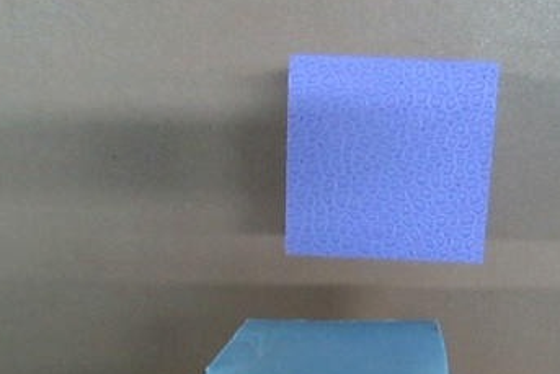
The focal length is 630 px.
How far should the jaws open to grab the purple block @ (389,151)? 5.7 cm
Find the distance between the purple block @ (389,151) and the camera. 17.8 cm
